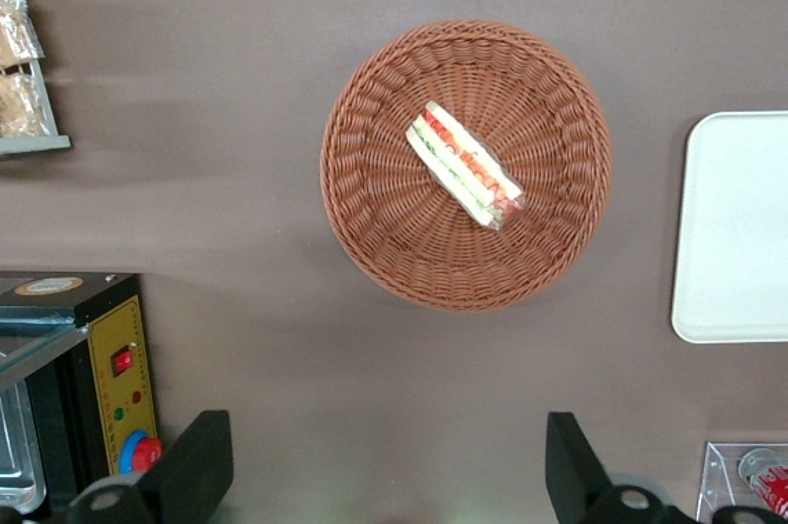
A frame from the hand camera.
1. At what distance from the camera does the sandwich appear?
Depth: 49.5 centimeters.
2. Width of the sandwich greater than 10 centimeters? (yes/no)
no
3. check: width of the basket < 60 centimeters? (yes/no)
yes
